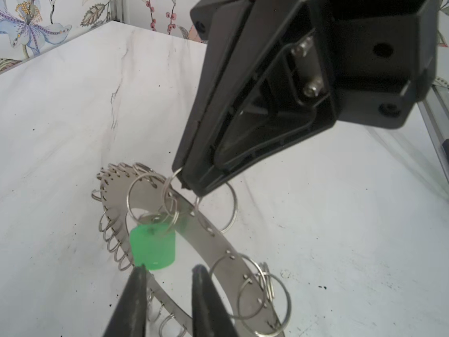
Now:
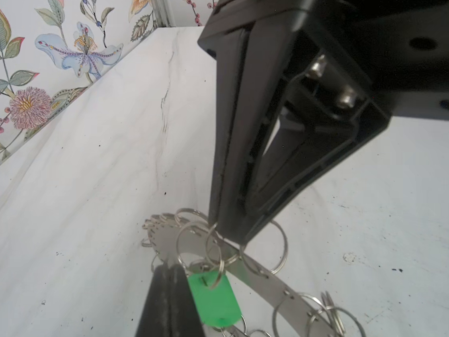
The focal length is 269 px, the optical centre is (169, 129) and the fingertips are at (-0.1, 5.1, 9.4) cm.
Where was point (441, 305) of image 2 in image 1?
[354, 319]
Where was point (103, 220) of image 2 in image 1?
[31, 216]
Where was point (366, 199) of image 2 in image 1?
[299, 222]
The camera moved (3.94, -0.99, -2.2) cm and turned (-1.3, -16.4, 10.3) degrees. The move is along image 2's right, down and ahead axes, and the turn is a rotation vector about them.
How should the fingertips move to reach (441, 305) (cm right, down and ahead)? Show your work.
In image 1: (354, 319)
Lens distortion: small
With the camera's turn undone = (354, 319) rotated by (1.3, 16.4, -10.3) degrees = (541, 315)
Parallax in x = 541 − 441 = 100 px
Pixels from centre = 541 − 169 = 372 px
Depth = (focal length × move right − pixels from centre × move ahead) ÷ parallax = (269 × 3.94 − 372 × (-2.2)) ÷ 100 = (1059.86 − (-818.4)) ÷ 100 = 1878.26 ÷ 100 = 18.8 cm
Right of the camera ≈ 19.1 cm
Down from the camera ≈ 11.5 cm
Offset = (right, down, depth) − fingertips = (19.1, 11.5, 18.8) − (-0.1, 5.1, 9.4) = (19.2, 6.4, 9.4) cm
Is that point where the fingertips would close? no
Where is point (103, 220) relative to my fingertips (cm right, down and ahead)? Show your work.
In image 1: (31, 216)
Lens distortion: small
With the camera's turn undone = (31, 216) rotated by (1.3, 16.4, -10.3) degrees = (133, 217)
Parallax in x = 133 − 103 = 30 px
Pixels from centre = 133 − 169 = -36 px
Depth = (focal length × move right − pixels from centre × move ahead) ÷ parallax = (269 × 3.94 − (-36) × (-2.2)) ÷ 30 = (1059.86 − 79.2) ÷ 30 = 980.66 ÷ 30 = 32.7 cm
Right of the camera ≈ -8.0 cm
Down from the camera ≈ 10.3 cm
Offset = (right, down, depth) − fingertips = (-8.0, 10.3, 32.7) − (-0.1, 5.1, 9.4) = (-7.9, 5.2, 23.3) cm
Is that point where the fingertips would close? no
